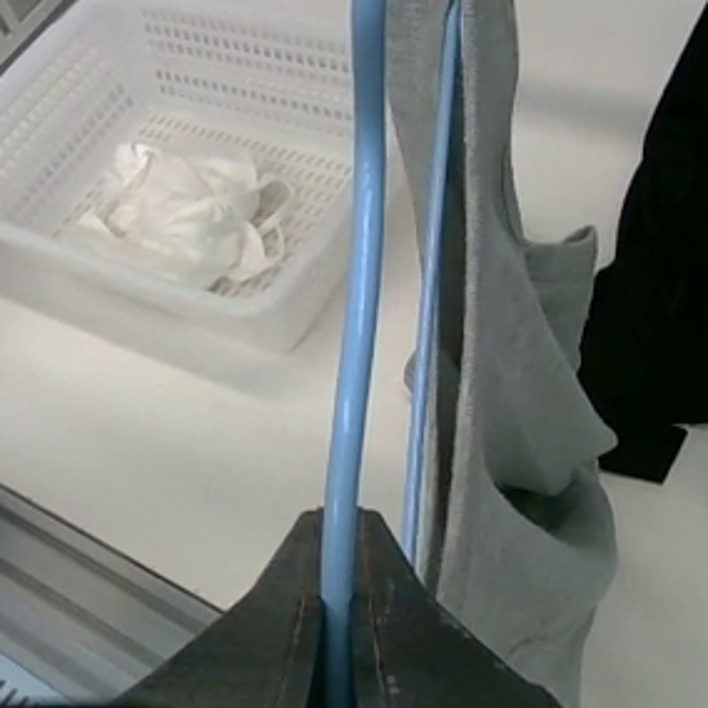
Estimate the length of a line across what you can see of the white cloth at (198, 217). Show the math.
Physical size ≈ 14.8 cm
Endpoints: (89, 208), (281, 224)
Size in pixels = √((281 - 89)² + (224 - 208)²) = 193 px
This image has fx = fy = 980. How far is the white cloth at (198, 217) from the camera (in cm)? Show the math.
Depth = focal length · physical size / size in pixels = 980 · 14.8 / 193 = 75.2 cm
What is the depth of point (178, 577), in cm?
62.0
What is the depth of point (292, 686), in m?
0.080
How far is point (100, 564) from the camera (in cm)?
63.6
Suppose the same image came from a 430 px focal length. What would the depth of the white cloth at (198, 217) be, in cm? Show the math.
Depth = focal length · physical size / size in pixels = 430 · 14.8 / 193 = 33.0 cm
